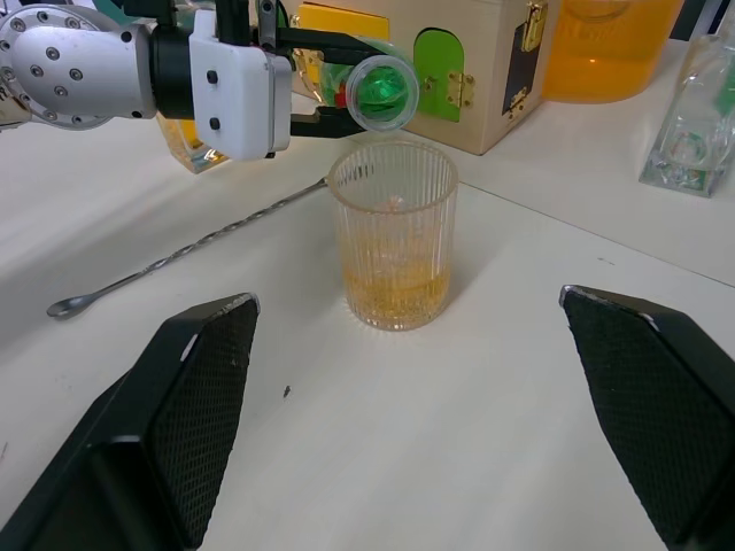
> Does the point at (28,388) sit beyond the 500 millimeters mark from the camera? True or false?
false
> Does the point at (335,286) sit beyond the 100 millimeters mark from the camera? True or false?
true
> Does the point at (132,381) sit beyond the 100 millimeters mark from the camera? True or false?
false
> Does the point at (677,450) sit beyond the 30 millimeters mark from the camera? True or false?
true
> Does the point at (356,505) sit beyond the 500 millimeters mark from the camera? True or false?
false
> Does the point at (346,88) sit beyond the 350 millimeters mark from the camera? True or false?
false
